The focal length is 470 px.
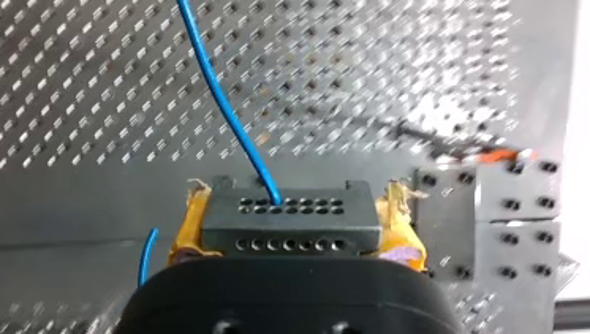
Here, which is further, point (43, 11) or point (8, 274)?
point (8, 274)

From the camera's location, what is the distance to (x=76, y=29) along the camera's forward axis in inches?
14.53

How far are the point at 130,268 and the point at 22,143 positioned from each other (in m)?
0.134

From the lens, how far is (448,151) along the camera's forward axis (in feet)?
1.298

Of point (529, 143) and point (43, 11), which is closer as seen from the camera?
point (43, 11)

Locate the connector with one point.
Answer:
(287, 228)

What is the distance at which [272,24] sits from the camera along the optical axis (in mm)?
374

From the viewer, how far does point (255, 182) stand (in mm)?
395

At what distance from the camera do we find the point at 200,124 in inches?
15.17

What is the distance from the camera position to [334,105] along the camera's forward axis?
1.270ft

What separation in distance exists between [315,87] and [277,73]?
0.033m

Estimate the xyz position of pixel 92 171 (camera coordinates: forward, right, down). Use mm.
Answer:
(388, -166, 4)

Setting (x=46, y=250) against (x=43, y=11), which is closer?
(x=43, y=11)

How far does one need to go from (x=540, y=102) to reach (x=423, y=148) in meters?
0.101

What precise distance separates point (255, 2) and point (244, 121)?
0.092 meters

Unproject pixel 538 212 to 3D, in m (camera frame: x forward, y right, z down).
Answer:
(0.407, 0.207, 0.039)

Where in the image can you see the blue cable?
(219, 95)

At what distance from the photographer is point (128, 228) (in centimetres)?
39.8

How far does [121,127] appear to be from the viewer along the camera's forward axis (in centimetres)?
38.3
